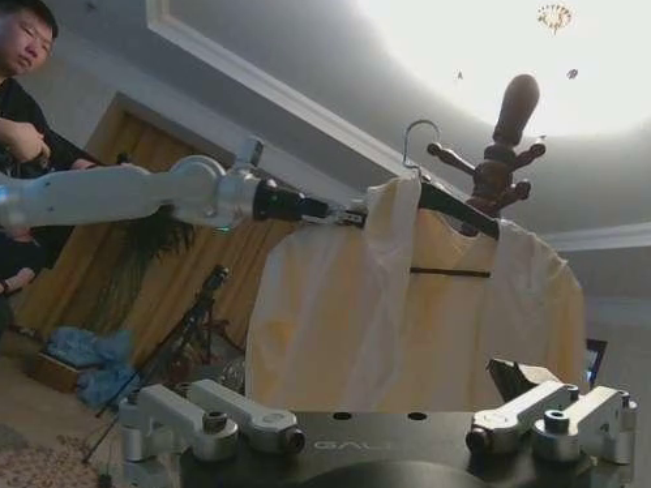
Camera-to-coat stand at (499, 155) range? ~3.7 feet.
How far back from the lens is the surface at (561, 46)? ~7.2 feet.
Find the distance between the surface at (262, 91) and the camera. ~12.2 feet.
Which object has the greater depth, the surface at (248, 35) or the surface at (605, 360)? The surface at (605, 360).
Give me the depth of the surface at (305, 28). ~9.7 feet.
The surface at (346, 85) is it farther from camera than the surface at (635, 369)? No.
